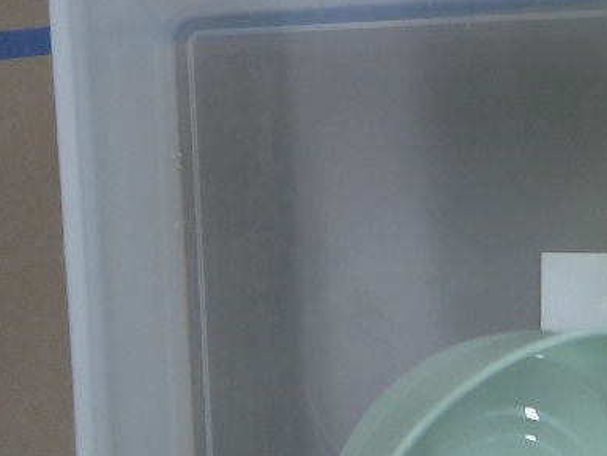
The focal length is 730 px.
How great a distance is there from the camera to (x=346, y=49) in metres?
0.256

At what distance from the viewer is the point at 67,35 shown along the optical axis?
0.163 metres

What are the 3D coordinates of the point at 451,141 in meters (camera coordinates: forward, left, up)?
(0.258, -0.052, 0.030)

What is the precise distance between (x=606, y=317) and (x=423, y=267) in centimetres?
6.6

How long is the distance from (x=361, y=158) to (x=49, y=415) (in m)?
0.145

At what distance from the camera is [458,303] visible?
26.1 cm

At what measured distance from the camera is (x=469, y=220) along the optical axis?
10.21 inches

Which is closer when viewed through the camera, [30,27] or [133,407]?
[133,407]

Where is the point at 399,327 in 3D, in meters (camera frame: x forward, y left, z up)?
(0.261, -0.034, -0.035)

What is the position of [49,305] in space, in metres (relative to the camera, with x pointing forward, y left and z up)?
(0.262, 0.091, -0.028)

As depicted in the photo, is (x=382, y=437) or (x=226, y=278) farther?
(x=226, y=278)

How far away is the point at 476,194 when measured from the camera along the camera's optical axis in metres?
0.259

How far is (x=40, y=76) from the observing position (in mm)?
257

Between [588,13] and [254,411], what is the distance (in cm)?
18.1

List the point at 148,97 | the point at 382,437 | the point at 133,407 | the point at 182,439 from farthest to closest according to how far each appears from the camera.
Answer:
the point at 182,439 → the point at 148,97 → the point at 133,407 → the point at 382,437

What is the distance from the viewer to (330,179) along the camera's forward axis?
258mm

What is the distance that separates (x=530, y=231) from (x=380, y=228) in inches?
2.05

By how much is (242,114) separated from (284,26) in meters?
0.034

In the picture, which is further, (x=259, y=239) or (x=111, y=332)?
(x=259, y=239)

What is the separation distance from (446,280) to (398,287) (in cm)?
1.7

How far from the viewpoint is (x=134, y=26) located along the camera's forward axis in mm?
221

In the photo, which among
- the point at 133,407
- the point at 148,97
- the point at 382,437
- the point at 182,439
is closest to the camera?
the point at 382,437

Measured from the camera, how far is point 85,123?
171 mm
